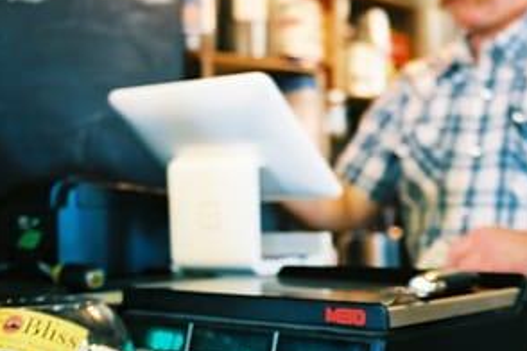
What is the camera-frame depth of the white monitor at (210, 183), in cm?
136.3
